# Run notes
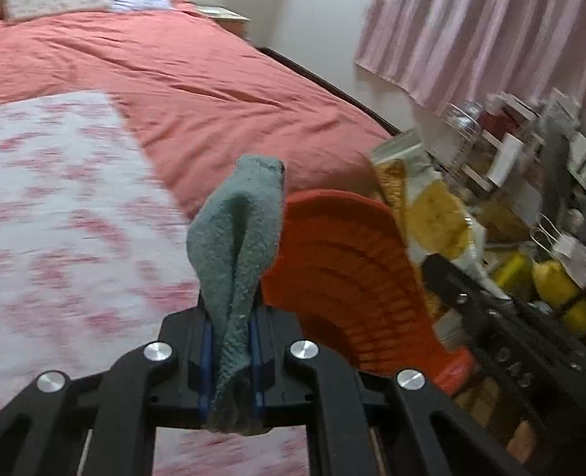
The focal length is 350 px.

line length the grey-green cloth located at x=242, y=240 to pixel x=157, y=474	0.16 m
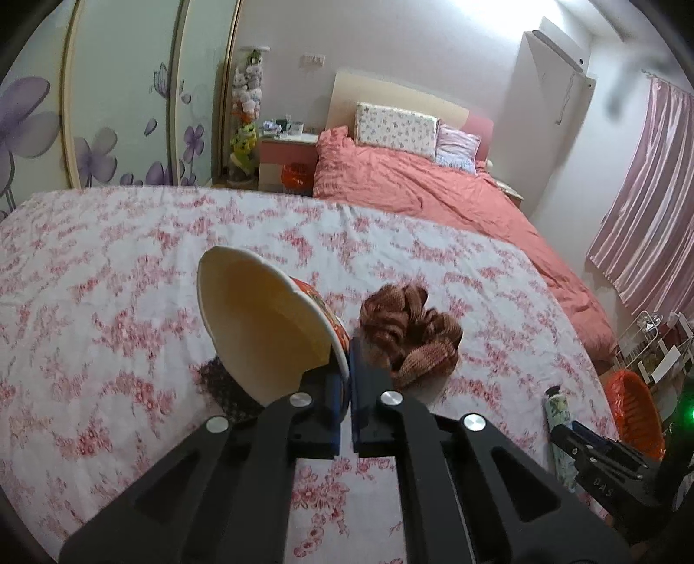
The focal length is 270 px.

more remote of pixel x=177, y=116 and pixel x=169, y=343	Pixel x=177, y=116
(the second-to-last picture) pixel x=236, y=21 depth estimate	2.17 m
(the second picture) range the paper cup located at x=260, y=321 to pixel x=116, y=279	0.20 m
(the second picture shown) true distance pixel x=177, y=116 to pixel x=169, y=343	1.56 m
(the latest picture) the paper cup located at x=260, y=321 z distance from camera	0.13 m
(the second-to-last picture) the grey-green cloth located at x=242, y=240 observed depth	0.11 m
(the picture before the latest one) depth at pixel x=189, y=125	0.90 m
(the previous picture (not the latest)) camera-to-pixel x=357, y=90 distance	2.61 m
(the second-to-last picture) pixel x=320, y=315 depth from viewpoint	0.53 m
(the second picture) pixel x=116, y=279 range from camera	0.20 m
